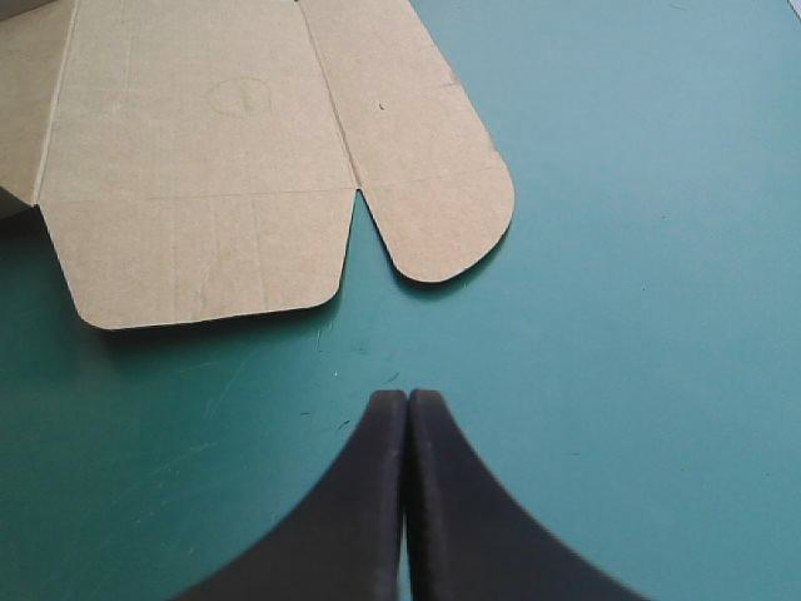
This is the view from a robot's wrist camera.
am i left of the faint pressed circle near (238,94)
No.
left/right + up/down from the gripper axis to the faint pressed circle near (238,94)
It's 11.9 cm left and 3.4 cm up in the gripper's frame.
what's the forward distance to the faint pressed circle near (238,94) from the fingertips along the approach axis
About 36.5 cm along the axis.
